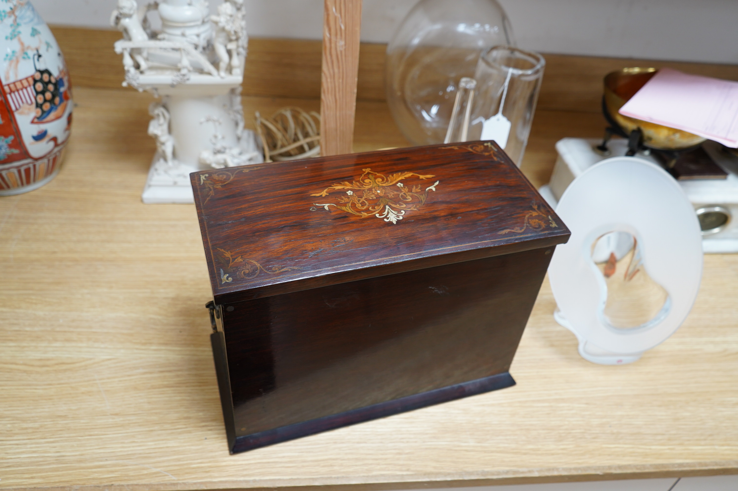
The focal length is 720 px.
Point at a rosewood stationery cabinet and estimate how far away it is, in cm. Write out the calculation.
Pixel: (368, 283)
Edge pixels: (212, 336), (557, 218)
Apparent span = √((557 - 212)² + (336 - 218)²) = 365 px
Actual span ≈ 32.9 cm
Distance = focal length × actual span / apparent span = 720 × 32.9 / 365 = 64.9 cm
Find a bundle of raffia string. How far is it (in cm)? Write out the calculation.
Pixel: (289, 134)
Edge pixels: (257, 133), (319, 133)
Apparent span = 319 - 257 = 62 px
Actual span ≈ 8.4 cm
Distance = focal length × actual span / apparent span = 720 × 8.4 / 62 = 97.5 cm
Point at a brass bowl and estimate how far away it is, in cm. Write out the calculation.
Pixel: (649, 130)
Edge pixels: (607, 75), (679, 149)
Apparent span = √((679 - 607)² + (149 - 75)²) = 103 px
Actual span ≈ 12.4 cm
Distance = focal length × actual span / apparent span = 720 × 12.4 / 103 = 86.7 cm
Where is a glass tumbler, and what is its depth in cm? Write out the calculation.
Pixel: (506, 97)
Edge pixels: (500, 146), (512, 47)
Apparent span = √((512 - 500)² + (146 - 47)²) = 100 px
Actual span ≈ 11.9 cm
Distance = focal length × actual span / apparent span = 720 × 11.9 / 100 = 85.7 cm
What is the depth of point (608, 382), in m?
0.767
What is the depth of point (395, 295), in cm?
63.6
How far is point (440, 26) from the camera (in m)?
0.912
